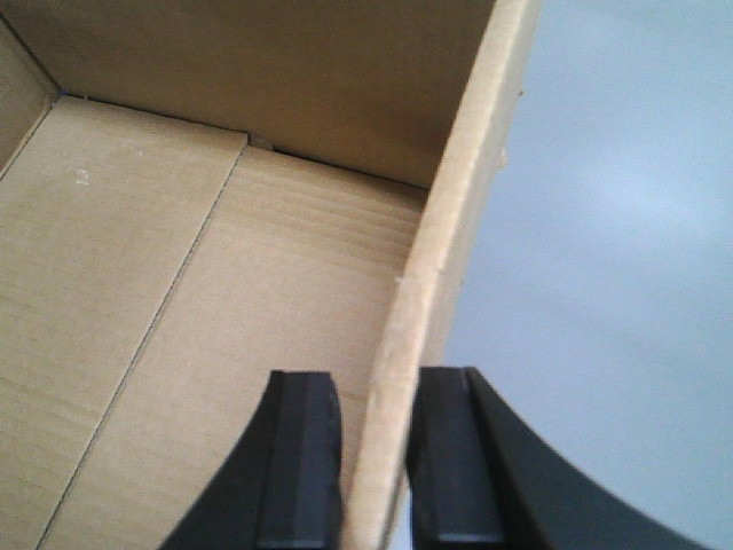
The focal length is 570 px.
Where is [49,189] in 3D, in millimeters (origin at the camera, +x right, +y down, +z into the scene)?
(-194, -40, 348)

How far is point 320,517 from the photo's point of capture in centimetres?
7.3

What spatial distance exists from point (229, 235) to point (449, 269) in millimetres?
238

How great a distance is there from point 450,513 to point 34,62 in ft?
1.25

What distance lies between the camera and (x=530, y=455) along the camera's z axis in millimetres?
79

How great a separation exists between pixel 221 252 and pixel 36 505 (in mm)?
152

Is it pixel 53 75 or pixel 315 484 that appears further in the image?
pixel 53 75

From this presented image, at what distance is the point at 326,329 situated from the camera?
298mm

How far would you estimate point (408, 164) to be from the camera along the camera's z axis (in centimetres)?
31.7

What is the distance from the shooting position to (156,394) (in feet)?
0.95

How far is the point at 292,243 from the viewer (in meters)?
0.32

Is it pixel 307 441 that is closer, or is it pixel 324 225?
pixel 307 441

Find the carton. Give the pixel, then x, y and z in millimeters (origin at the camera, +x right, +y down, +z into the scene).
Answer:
(172, 287), at (-108, 18, 316)

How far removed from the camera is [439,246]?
10.1cm

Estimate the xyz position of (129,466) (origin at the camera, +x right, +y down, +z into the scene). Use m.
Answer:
(-0.114, 0.103, 0.275)

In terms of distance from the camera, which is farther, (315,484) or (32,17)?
(32,17)

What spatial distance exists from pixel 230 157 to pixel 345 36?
13.6 centimetres

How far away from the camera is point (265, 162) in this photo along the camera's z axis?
1.146ft
